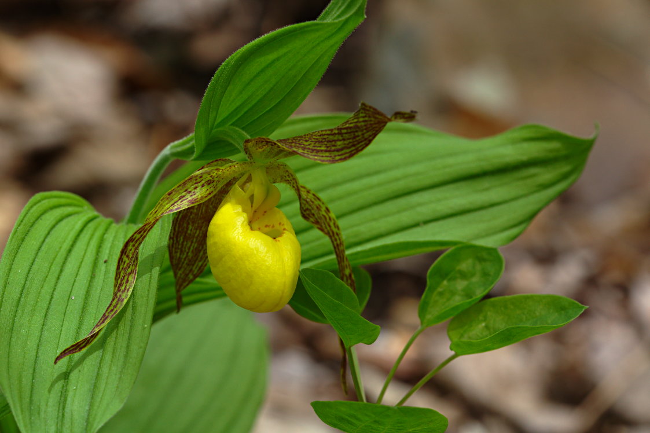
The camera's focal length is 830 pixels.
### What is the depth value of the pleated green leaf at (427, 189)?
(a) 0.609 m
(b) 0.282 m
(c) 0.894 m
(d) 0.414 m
b

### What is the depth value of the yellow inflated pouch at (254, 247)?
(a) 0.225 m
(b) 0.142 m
a

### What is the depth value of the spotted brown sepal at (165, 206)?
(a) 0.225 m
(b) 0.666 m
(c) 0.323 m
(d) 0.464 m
a

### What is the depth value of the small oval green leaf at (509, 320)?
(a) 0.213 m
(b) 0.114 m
a

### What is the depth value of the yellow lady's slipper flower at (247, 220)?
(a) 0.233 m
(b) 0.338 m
a

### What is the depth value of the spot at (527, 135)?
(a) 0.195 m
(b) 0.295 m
b

